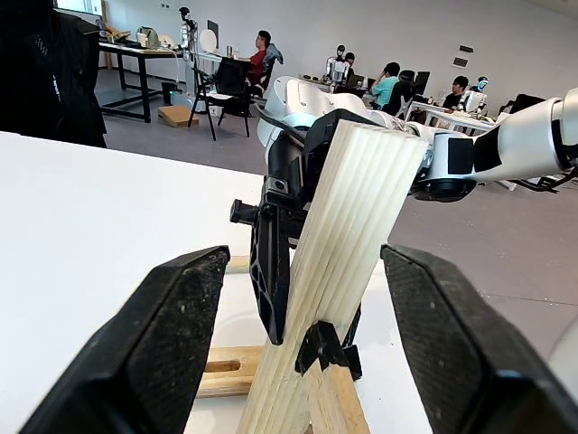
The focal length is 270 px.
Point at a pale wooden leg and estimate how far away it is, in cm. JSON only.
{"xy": [372, 163], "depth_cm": 11.8}
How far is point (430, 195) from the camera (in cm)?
33.3
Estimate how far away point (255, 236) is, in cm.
17.5
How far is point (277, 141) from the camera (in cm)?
23.1
